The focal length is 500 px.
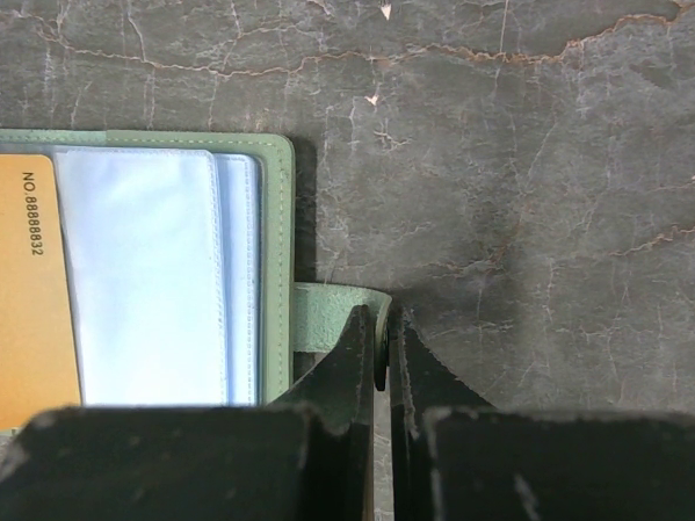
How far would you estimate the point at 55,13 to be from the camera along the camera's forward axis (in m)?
0.156

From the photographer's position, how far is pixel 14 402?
0.533 feet

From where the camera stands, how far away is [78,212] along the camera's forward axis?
0.503 ft

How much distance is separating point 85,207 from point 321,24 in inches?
3.41

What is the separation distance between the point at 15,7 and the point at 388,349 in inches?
5.98

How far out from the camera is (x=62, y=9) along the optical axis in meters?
0.155

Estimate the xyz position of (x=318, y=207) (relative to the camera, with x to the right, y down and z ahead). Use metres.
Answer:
(-0.008, -0.016, 0.151)

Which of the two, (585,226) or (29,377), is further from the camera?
(29,377)

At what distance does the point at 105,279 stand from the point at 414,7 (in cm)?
12.0

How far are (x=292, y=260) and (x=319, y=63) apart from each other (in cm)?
5.7

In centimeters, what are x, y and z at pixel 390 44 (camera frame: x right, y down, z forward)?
(1.2, -6.0, 13.9)

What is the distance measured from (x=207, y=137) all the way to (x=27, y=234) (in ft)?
0.194

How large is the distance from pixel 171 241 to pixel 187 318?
2.4 centimetres

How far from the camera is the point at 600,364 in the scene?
0.471 feet

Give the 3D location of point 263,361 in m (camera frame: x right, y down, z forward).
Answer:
(-0.025, 0.031, 0.157)

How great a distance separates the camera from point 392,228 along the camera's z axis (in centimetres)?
14.8

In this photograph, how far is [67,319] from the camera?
16.0cm

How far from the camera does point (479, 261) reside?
5.71 inches

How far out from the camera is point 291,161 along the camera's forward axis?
148mm

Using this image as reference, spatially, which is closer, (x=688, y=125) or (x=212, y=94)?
(x=688, y=125)
